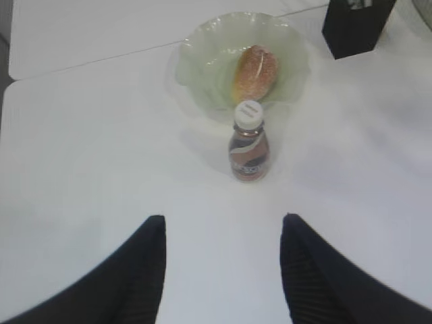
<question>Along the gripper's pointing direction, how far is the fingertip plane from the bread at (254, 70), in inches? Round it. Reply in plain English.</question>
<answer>Looking down the gripper's axis, the fingertips are behind the bread at (254, 70) by 17 in.</answer>
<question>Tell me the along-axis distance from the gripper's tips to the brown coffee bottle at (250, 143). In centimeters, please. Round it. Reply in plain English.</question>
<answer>The brown coffee bottle at (250, 143) lies ahead of the gripper tips, along the gripper axis, by 28 cm.</answer>
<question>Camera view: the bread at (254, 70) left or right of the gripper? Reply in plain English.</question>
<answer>In the photo, the bread at (254, 70) is found to the right of the gripper.</answer>
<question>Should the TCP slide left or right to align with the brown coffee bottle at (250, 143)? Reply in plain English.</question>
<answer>The brown coffee bottle at (250, 143) is positioned to the gripper's right.</answer>
